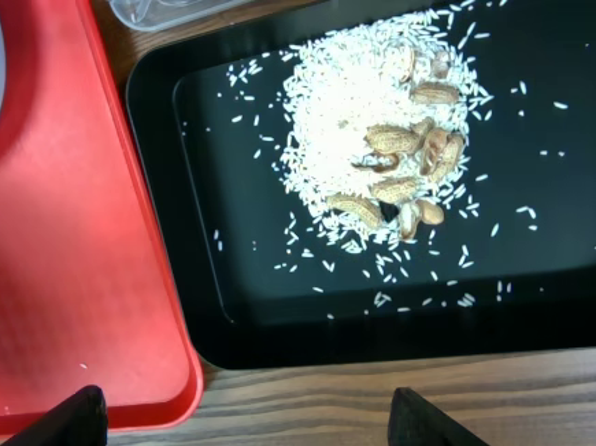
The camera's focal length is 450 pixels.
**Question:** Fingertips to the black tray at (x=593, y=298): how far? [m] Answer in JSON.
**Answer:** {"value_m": 0.244}

